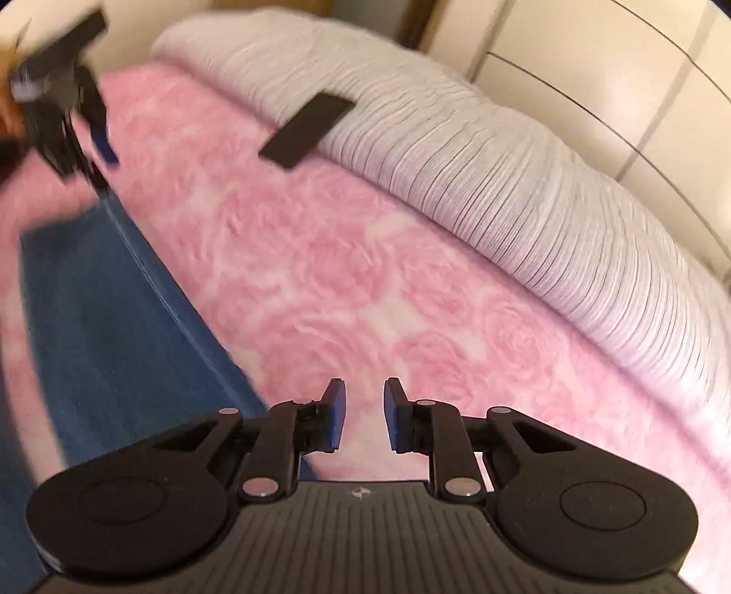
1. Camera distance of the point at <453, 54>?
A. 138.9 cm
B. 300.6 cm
A. 138.9 cm
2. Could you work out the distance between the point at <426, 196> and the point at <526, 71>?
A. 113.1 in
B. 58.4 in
B. 58.4 in
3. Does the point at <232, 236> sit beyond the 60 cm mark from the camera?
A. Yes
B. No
B. No
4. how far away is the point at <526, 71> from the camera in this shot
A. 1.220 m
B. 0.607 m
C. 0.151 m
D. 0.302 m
A. 1.220 m
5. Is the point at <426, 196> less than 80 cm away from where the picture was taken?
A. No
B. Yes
B. Yes
